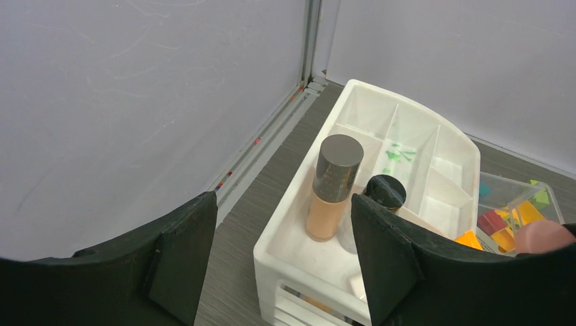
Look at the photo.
To centre the white organizer seen at [418, 149] by trimming the frame, which side should I trim, left or right?
left
If this image were projected onto a see-through screen, is the white organizer seen at [418, 149] on the left or right for viewers behind the screen?
left
